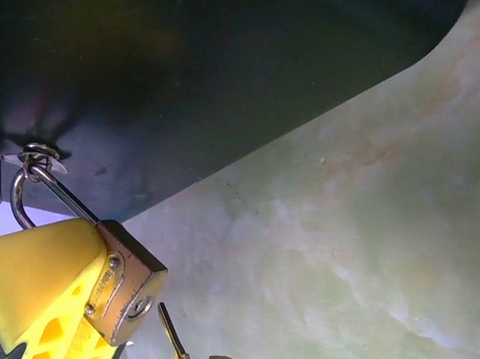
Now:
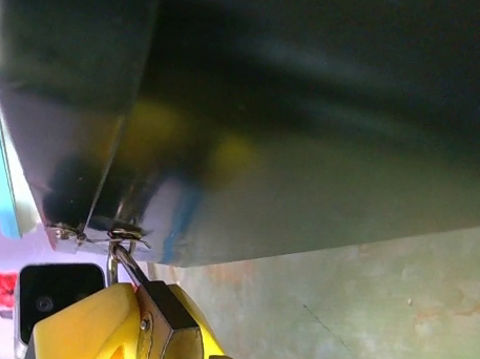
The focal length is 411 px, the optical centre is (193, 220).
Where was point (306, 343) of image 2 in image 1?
[224, 222]
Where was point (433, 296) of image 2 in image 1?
[344, 151]
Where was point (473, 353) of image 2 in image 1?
[369, 200]
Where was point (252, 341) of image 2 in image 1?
[176, 230]
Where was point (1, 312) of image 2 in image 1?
out of view
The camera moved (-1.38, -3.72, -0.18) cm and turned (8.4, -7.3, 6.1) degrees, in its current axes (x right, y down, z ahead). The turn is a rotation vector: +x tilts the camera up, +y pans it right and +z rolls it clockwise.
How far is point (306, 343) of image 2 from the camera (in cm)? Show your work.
Match in image 1: (224, 222)
Lens distortion: small
With the camera's turn undone = (224, 222) rotated by (-8.4, 7.3, -6.1) degrees = (281, 277)
Parallax in y = 277 - 343 = -66 px
Pixels from centre = 277 - 220 = 57 px
Depth = (focal length · move down - pixels from centre · move ahead) / parallax = (411 · (-3.72) - 57 · (-0.18)) / (-66) = (-1528.92 - (-10.26)) / (-66) = -1518.66 / (-66) = 23.0 cm
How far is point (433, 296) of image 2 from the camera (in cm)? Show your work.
Match in image 1: (344, 151)
Lens distortion: small
With the camera's turn undone = (344, 151) rotated by (-8.4, 7.3, -6.1) degrees = (398, 191)
Parallax in y = 191 - 296 = -105 px
Pixels from centre = 191 - 220 = -29 px
Depth = (focal length · move down - pixels from centre · move ahead) / parallax = (411 · (-3.72) - (-29) · (-0.18)) / (-105) = (-1528.92 - 5.22) / (-105) = -1534.14 / (-105) = 14.6 cm
